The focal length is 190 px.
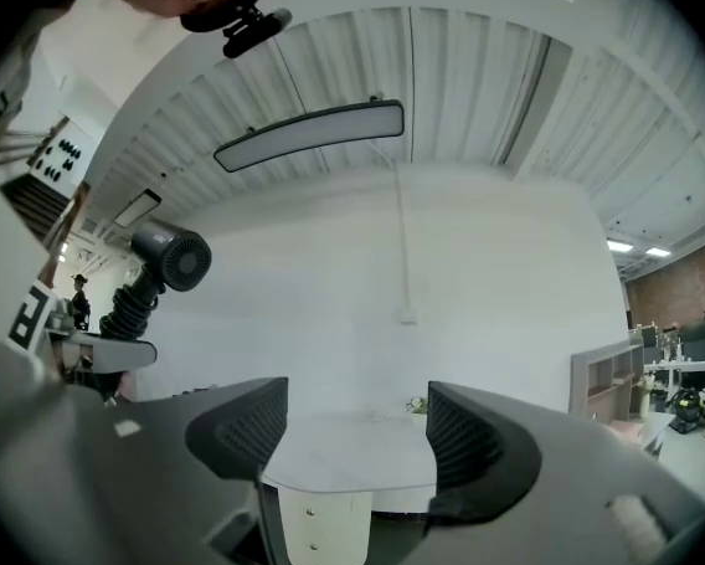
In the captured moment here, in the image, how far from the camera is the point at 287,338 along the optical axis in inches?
42.41

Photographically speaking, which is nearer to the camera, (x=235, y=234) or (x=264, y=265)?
(x=264, y=265)

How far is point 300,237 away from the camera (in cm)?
128.9

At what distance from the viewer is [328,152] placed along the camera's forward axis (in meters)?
1.273

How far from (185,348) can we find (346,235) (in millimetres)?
1589

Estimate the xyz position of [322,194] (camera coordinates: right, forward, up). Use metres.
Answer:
(-0.238, 1.389, 0.694)

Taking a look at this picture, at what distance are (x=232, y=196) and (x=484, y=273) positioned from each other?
226.7 centimetres

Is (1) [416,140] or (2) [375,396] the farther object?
(1) [416,140]

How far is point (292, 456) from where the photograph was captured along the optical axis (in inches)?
19.34

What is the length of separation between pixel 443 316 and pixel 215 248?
1859mm

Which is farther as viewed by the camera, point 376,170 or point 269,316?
point 376,170

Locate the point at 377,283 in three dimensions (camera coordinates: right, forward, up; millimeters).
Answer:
(149, 1086, -7)

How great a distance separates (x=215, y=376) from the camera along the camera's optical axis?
42.17 inches

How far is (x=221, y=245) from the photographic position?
4.723ft

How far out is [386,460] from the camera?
527 millimetres

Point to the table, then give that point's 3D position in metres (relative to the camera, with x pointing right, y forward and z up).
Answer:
[351, 453], at (-0.003, 0.548, -0.643)

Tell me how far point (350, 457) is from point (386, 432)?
0.804 ft

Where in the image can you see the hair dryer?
(168, 258)

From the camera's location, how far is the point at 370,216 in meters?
1.240
